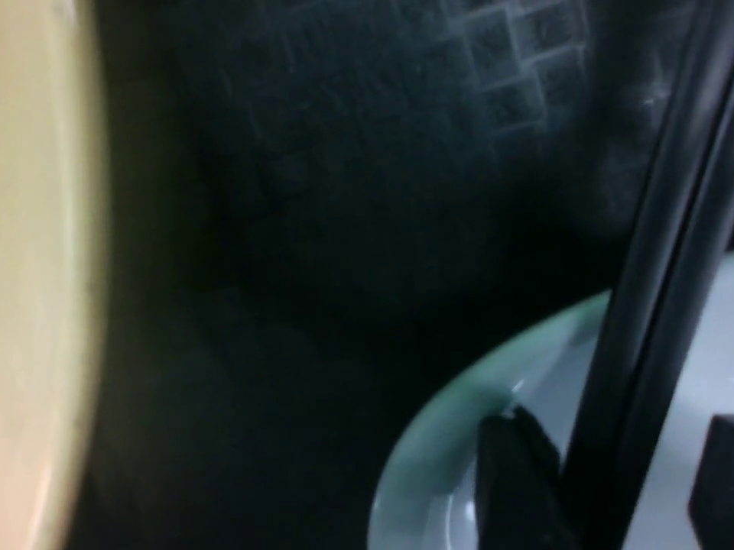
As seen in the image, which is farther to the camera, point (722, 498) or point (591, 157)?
point (591, 157)

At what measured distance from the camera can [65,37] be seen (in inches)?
5.20

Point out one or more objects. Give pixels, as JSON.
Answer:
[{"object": "chopsticks", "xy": [653, 266]}]

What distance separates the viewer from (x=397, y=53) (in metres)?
0.131

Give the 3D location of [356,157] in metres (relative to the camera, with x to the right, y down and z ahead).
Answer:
(-0.002, -0.023, 0.136)

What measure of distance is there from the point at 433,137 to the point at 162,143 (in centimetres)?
5.3

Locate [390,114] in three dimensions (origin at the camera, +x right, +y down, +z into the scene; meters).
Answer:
(0.004, -0.031, 0.134)

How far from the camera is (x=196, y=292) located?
0.144 meters

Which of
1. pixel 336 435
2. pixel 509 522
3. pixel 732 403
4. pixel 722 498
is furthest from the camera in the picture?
pixel 336 435

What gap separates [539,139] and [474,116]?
0.013m

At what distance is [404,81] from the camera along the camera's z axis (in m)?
0.132

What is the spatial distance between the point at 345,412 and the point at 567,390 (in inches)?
1.81

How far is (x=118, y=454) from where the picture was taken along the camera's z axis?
153mm

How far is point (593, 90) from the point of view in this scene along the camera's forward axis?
0.427 ft

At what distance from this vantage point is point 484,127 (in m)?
0.133

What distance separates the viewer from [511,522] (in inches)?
3.27

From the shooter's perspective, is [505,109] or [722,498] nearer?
[722,498]
